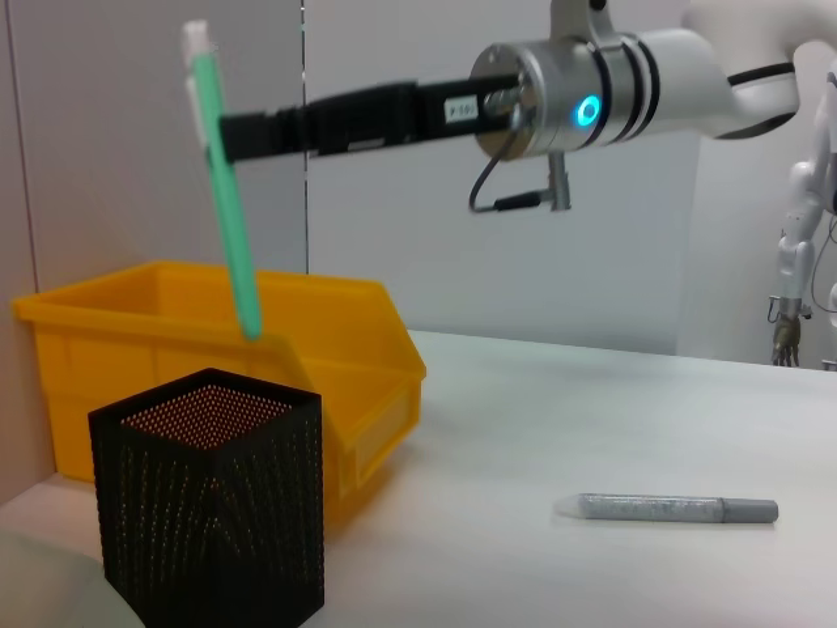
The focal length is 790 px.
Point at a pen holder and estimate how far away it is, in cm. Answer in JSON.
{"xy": [207, 461], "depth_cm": 30.6}
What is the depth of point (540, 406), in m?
0.659
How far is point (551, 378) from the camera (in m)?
0.724
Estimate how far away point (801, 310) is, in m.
2.354
